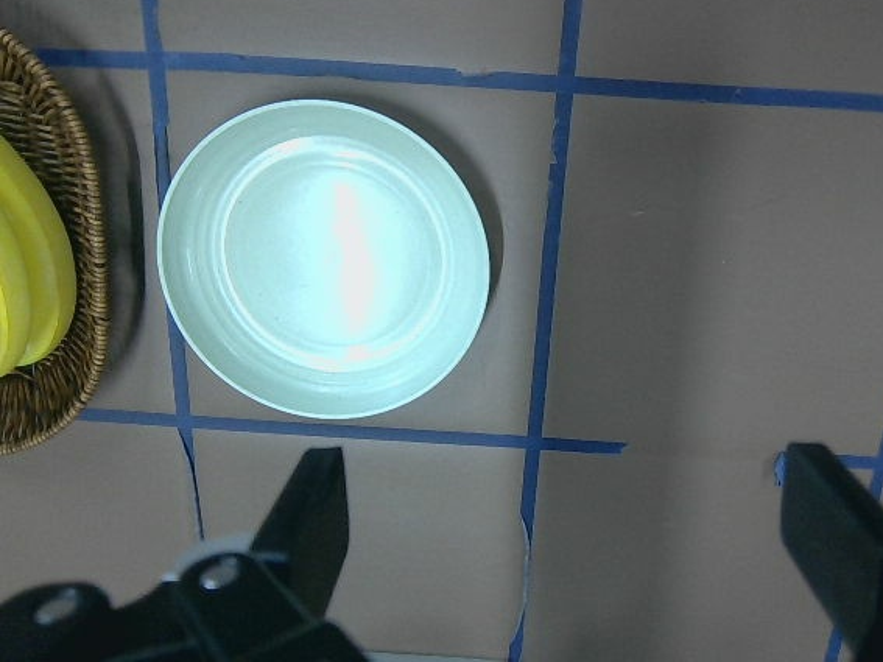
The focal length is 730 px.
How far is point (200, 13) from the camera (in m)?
0.410
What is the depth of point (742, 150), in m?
0.428
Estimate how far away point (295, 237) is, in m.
0.442
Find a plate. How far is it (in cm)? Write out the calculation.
Location: (323, 248)
Edge pixels: (158, 259), (488, 259)
Apparent span = 488 - 158 = 330 px
True span ≈ 19.5 cm
Distance = focal length × true span / apparent span = 730 × 19.5 / 330 = 43.1 cm
